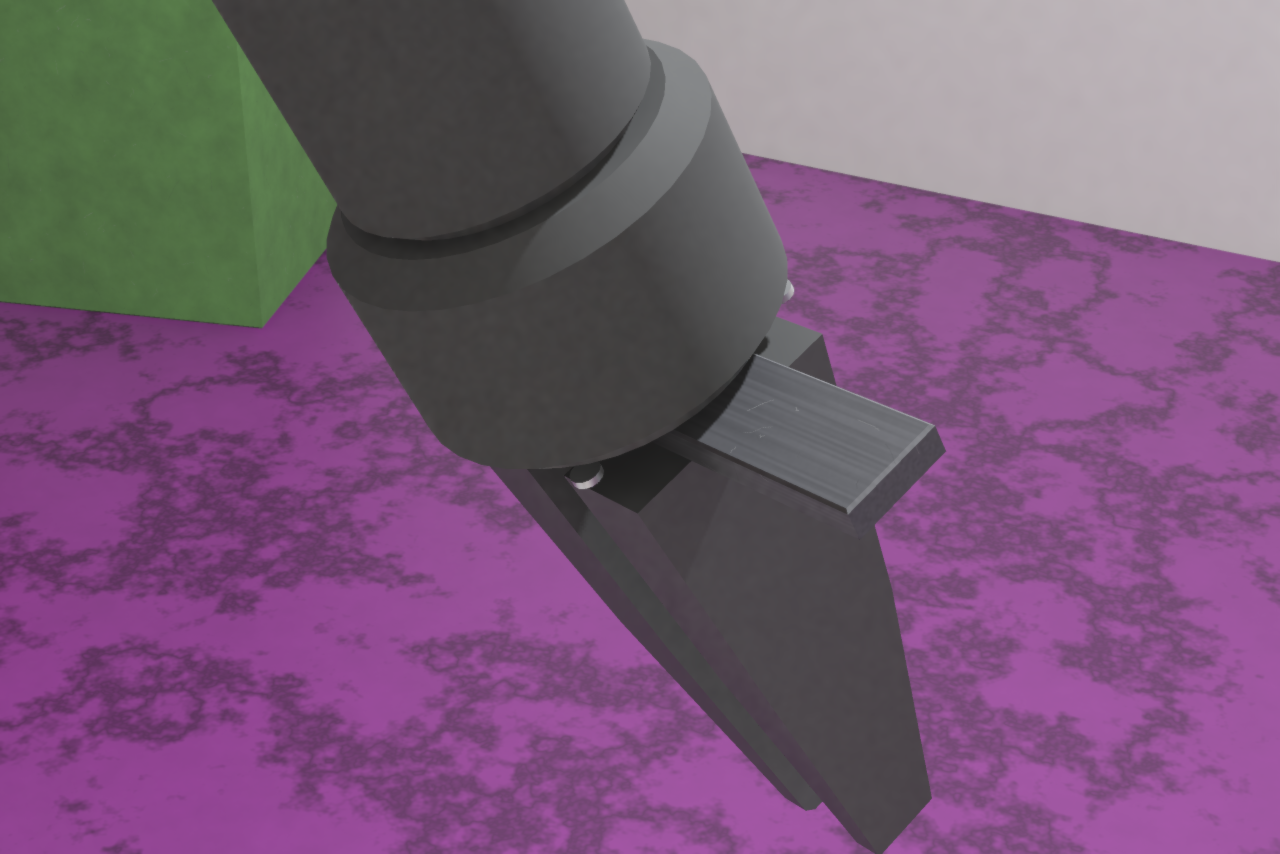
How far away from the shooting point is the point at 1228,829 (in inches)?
82.00

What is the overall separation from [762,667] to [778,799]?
1815mm

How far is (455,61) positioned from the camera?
0.268 metres

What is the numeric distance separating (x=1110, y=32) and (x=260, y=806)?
1.829 m

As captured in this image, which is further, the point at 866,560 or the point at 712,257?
the point at 866,560

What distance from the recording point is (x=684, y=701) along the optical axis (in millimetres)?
2259

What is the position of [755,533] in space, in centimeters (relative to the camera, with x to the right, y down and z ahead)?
(1.8, 1.6, 32.6)

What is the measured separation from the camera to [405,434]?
2757 mm

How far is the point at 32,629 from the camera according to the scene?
236.8 cm

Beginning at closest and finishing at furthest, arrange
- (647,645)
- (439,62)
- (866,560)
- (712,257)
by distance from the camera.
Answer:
(439,62), (712,257), (866,560), (647,645)

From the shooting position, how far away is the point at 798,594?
0.338 meters

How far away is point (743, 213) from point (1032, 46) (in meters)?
3.083

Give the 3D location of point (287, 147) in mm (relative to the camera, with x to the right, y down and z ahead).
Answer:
(-505, -401, 3038)

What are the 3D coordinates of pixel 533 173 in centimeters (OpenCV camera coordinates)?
(-1.4, -3.3, 28.0)

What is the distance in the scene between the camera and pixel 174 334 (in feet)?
9.852

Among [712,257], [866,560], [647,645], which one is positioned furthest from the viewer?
[647,645]

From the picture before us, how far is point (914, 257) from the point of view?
3.243 meters

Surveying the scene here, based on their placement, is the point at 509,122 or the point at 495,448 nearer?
the point at 509,122

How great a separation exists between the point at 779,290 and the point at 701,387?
0.021 m

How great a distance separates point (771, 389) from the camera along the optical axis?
305 mm

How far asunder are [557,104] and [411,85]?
0.066 feet

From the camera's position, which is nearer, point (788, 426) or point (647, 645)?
point (788, 426)

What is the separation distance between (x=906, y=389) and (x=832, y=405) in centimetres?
259.7
